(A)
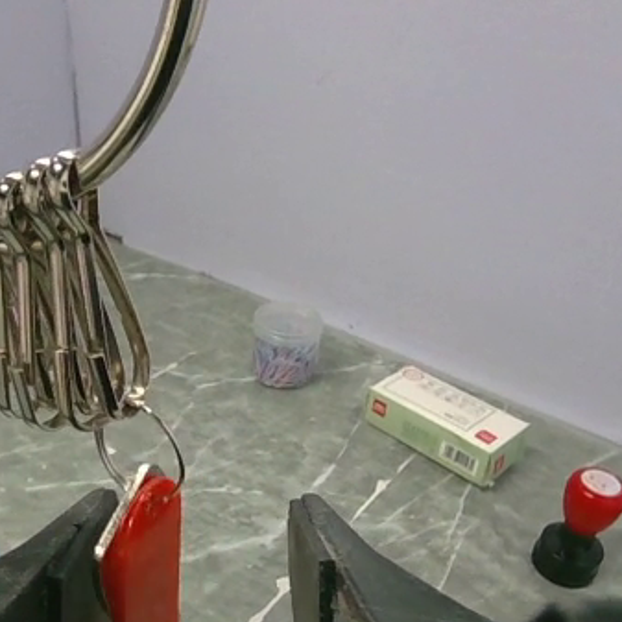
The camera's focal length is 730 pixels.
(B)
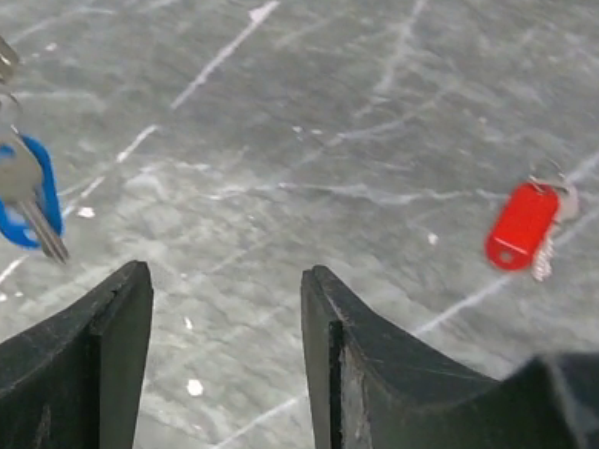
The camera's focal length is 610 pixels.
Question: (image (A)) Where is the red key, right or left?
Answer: Left.

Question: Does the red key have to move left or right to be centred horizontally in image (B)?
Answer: Left.

